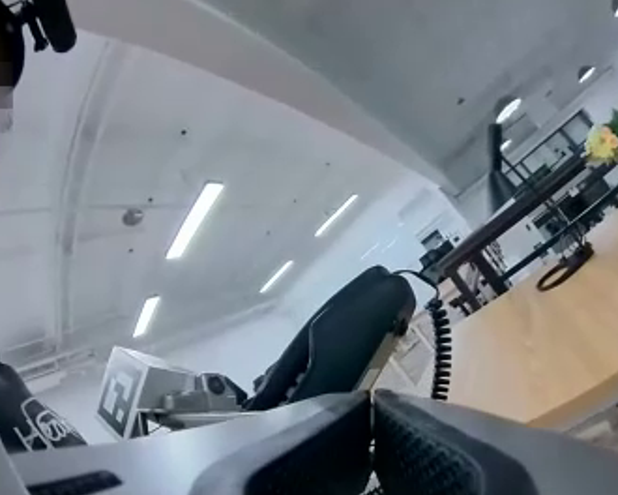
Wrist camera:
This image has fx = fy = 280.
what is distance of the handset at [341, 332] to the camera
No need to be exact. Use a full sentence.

From the viewpoint of this photo, the handset at [341, 332] is 0.16 m away.

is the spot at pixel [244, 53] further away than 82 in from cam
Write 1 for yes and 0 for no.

0

